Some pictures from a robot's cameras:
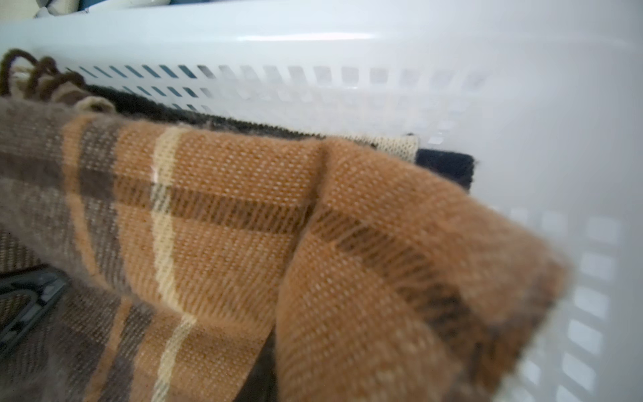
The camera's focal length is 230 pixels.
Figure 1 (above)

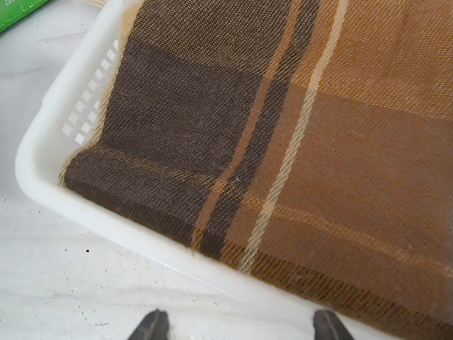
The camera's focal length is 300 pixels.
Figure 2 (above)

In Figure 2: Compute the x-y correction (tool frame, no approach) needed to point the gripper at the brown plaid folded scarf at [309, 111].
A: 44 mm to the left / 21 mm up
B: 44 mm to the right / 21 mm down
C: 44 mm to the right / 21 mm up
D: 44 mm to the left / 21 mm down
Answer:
C
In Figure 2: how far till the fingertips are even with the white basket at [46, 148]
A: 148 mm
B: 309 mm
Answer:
A
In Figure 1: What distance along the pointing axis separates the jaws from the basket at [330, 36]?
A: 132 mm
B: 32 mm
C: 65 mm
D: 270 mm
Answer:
B
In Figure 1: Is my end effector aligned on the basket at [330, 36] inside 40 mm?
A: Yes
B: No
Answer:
B
